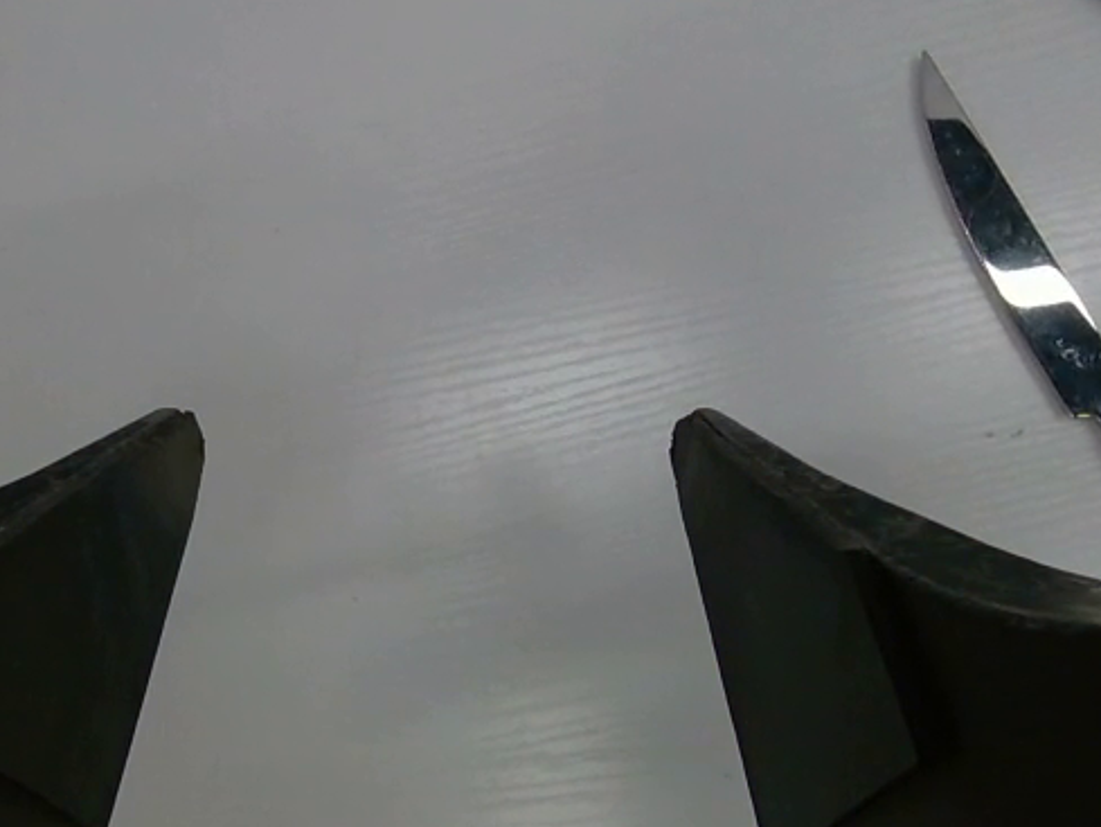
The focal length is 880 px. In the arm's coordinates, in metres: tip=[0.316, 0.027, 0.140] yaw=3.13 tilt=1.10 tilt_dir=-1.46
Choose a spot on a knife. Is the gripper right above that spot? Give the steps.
Knife: pixel (1052, 318)
Going straight down, the gripper lands at: (549, 455)
Offset right in the picture ≈ 0.143 m
Offset up in the picture ≈ 0.035 m
Picture right, in the arm's axes = (cos(yaw), sin(yaw)) = (cos(3.13), sin(3.13)) = (-1.000, 0.012)
Picture up, in the arm's axes = (-sin(yaw), cos(yaw)) = (-0.012, -1.000)
Move = offset right · picture right + offset up · picture up = 0.143 · (-1.000, 0.012) + 0.035 · (-0.012, -1.000) = (-0.143, -0.033) m
New position = tip + move = (0.316, 0.027) + (-0.143, -0.033) = (0.173, -0.006) m
Length of the move = √((-0.143)² + (-0.033)²) = 0.147 m
Lined up (within 0.02 m)? 0.147 ≥ 0.02, so no
